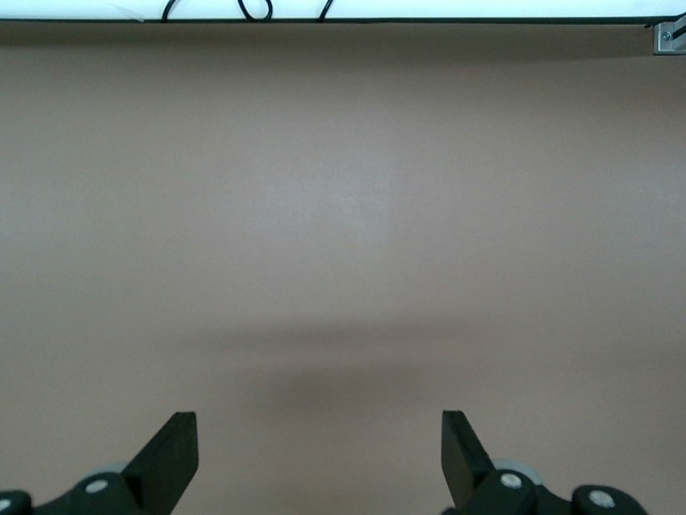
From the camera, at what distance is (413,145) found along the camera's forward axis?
59.4 centimetres

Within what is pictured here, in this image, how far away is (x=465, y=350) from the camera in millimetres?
602

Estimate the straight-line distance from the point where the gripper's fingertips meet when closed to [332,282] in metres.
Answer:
0.43

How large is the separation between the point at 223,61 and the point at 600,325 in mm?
666

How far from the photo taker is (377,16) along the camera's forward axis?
589mm

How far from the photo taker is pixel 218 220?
0.59 metres

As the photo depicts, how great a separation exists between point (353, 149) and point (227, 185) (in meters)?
0.18

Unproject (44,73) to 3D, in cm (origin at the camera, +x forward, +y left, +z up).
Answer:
(57.5, 42.1, 26.3)

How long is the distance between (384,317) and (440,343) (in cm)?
9.0

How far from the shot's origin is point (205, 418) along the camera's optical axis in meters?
0.59

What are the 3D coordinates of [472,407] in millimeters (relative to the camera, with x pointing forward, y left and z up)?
(604, -183, -211)

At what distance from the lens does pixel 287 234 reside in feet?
1.94

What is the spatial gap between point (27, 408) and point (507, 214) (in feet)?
2.42

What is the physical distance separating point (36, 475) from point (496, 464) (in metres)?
0.66

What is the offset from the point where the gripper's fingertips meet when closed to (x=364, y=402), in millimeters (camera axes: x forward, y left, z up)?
(434, -37, -140)

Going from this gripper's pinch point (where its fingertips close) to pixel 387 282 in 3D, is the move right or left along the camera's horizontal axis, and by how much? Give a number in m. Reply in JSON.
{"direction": "right", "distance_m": 0.069}

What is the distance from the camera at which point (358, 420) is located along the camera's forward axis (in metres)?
0.60

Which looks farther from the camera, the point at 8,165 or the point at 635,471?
the point at 635,471

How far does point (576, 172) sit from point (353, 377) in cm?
44.0

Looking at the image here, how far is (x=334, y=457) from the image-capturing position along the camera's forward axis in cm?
59.9

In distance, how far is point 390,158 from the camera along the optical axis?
59.3 centimetres

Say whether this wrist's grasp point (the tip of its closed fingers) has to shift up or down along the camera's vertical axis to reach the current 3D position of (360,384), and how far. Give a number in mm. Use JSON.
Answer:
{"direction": "down", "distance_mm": 114}

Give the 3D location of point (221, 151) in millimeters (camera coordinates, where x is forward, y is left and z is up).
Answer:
(585, 176, 156)
